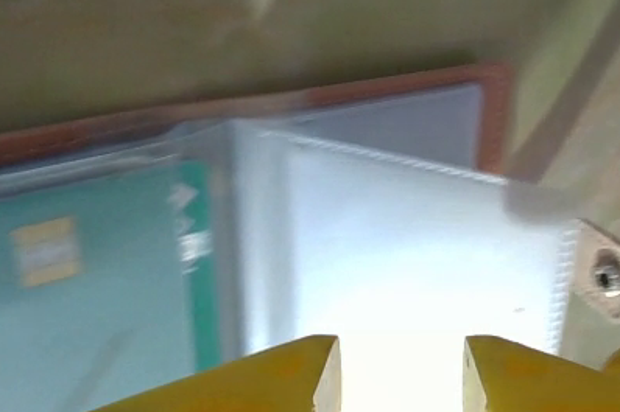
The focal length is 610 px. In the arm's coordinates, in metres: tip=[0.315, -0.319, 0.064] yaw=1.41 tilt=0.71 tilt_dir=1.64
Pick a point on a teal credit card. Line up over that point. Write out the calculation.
Teal credit card: at (49, 303)
Where the gripper would land: (292, 240)
Gap right in the image ≈ -0.043 m
Gap up in the image ≈ 0.000 m
Image right, in the arm's axes = (cos(yaw), sin(yaw)) = (cos(1.41), sin(1.41)) = (0.160, 0.987)
Image up, in the arm's axes = (-sin(yaw), cos(yaw)) = (-0.987, 0.160)
Move = gap right · image right + gap up · image up = -0.043 · (0.160, 0.987) + 0.000 · (-0.987, 0.160) = (-0.007, -0.042) m
Goal = tip + move = (0.315, -0.319) + (-0.007, -0.042) = (0.308, -0.361) m
Distance to move = √((-0.007)² + (-0.042)²) = 0.043 m
Lined up before the move (within 0.02 m)? 0.043 ≥ 0.02, so no
